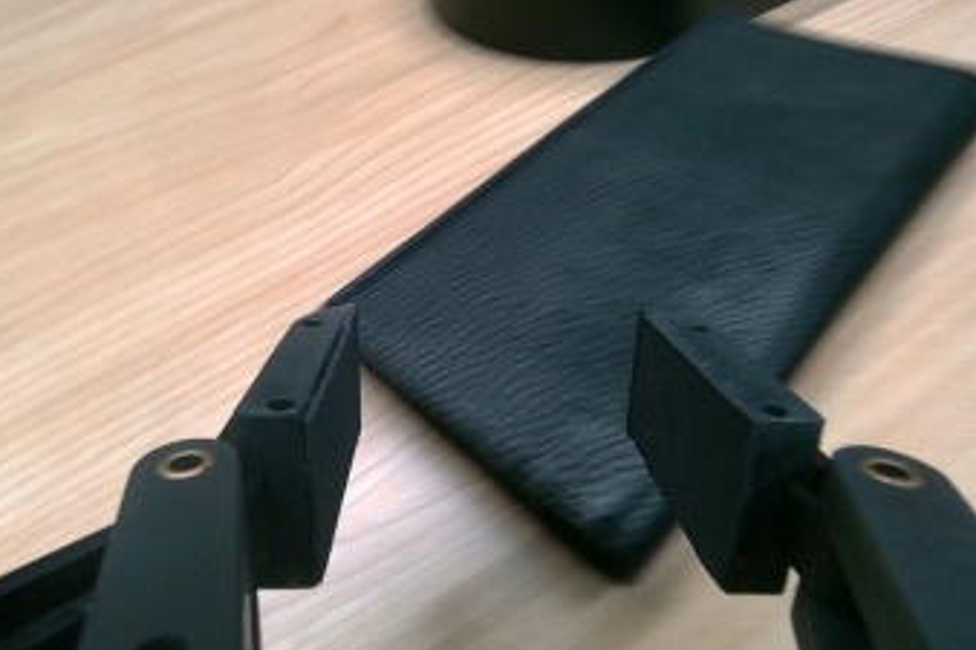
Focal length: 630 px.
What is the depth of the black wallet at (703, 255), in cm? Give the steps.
Actual size ≈ 9.5 cm
Endpoints: (551, 136), (813, 341)
Size in pixels = √((813 - 551)² + (341 - 136)²) = 333 px
Distance from the camera = focal length · actual size / size in pixels = 630 · 9.5 / 333 = 18.0 cm
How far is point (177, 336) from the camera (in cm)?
18.0
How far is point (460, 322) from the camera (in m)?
0.16
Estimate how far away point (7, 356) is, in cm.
18.2
